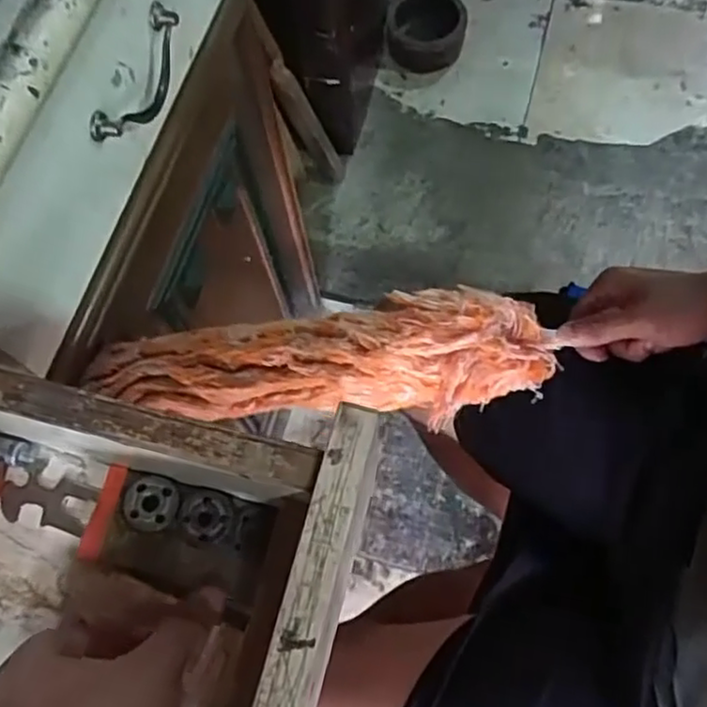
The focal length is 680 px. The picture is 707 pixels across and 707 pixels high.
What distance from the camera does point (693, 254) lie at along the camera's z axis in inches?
48.64

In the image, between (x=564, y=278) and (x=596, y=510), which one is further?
(x=564, y=278)

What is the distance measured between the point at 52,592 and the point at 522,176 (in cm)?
123.3

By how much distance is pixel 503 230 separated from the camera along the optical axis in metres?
1.250

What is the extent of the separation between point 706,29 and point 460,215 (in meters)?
0.695

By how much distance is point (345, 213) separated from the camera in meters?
1.287

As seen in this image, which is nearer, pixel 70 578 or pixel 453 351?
pixel 70 578

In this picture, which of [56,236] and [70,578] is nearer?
[70,578]

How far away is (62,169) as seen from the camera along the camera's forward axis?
1.305 ft

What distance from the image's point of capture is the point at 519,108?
1.366 metres

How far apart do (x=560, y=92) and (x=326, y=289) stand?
0.637 metres

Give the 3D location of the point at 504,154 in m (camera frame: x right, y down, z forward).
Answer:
(0.302, -0.398, 1.362)

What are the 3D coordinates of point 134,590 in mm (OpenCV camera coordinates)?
(-116, 125, 355)

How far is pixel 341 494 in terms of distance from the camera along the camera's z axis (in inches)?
10.91

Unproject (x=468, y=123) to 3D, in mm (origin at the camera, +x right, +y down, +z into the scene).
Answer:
(230, -462, 1366)

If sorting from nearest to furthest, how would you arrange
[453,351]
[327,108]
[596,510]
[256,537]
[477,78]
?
[256,537] → [453,351] → [596,510] → [327,108] → [477,78]

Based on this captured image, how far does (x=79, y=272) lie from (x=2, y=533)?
0.161m

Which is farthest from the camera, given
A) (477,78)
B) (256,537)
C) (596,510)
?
(477,78)

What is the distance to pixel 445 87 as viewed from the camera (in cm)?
138.1

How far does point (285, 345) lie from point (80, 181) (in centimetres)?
16.9

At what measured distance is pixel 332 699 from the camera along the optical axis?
0.507 metres

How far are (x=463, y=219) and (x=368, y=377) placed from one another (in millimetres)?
850

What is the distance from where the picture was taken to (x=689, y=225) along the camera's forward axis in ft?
4.112
